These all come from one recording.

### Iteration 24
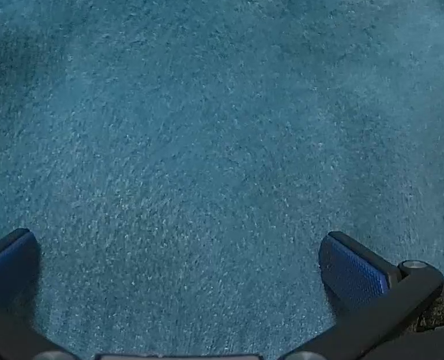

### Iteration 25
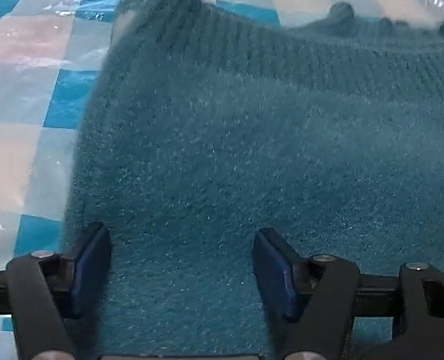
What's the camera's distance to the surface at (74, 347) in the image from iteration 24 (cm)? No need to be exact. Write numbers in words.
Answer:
twelve centimetres
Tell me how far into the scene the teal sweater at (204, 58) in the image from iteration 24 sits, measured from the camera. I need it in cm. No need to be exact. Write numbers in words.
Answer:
sixteen centimetres
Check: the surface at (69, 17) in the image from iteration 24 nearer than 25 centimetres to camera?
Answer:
yep
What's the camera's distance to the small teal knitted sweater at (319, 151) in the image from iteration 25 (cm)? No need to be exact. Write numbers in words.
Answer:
eighteen centimetres
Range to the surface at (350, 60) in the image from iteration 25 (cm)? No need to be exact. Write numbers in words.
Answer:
twenty-four centimetres
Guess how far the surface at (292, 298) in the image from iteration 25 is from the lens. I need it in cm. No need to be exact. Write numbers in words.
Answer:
ten centimetres
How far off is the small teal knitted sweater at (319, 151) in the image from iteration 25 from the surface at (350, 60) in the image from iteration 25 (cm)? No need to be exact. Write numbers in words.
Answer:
nine centimetres
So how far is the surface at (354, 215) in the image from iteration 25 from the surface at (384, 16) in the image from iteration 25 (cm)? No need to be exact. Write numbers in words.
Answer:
twenty-three centimetres
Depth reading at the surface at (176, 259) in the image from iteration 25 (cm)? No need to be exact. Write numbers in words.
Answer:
fifteen centimetres
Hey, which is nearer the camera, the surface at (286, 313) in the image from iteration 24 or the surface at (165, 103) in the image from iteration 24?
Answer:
the surface at (286, 313) in the image from iteration 24
